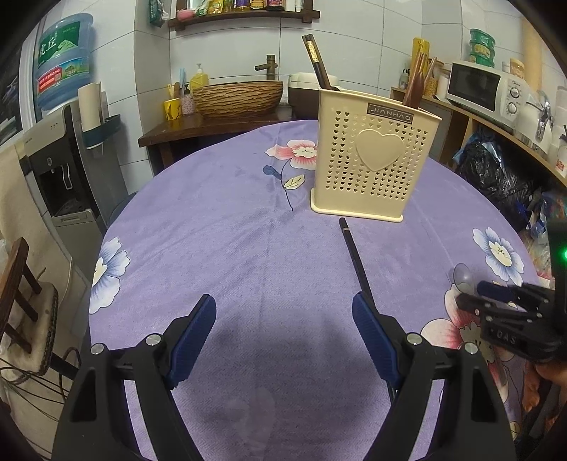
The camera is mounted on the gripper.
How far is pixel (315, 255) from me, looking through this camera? The depth is 22.4 cm.
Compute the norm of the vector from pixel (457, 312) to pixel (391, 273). Looks like 9.3 cm.
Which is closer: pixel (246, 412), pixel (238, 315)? Pixel (246, 412), I think.
